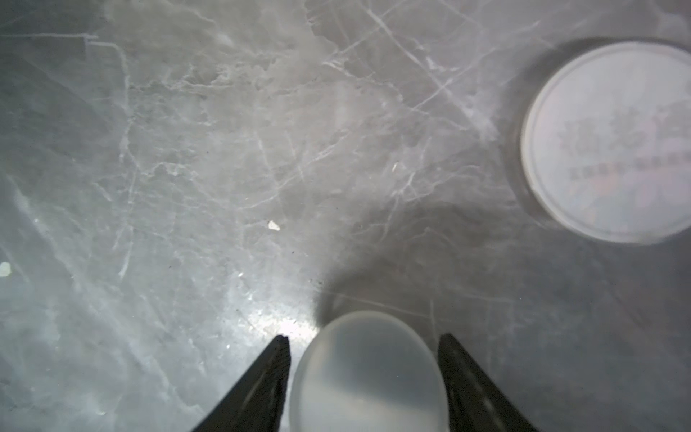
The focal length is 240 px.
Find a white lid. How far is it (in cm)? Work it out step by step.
Pixel: (609, 142)
Edge pixels: (604, 45), (604, 241)
Span in the image = 241 − 45 = 196 px
True span ≈ 7.1 cm
Depth = focal length × true span / span in the image = 240 × 7.1 / 196 = 8.7 cm
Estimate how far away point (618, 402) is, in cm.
9.2
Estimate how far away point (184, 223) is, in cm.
12.7
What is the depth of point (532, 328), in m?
0.10
